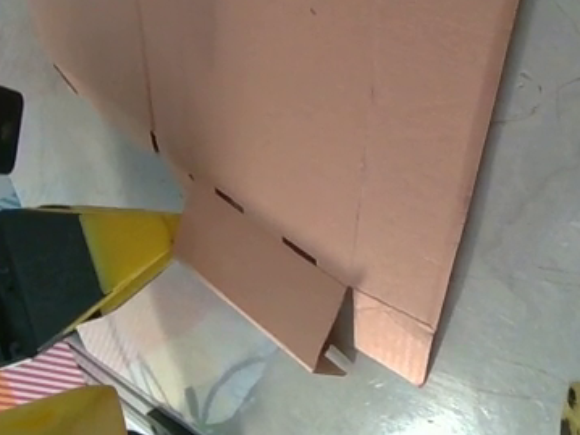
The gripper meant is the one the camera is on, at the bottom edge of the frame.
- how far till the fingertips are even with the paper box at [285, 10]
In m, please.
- Estimated 0.151 m.
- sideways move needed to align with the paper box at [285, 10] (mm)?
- Around 18 mm to the left.
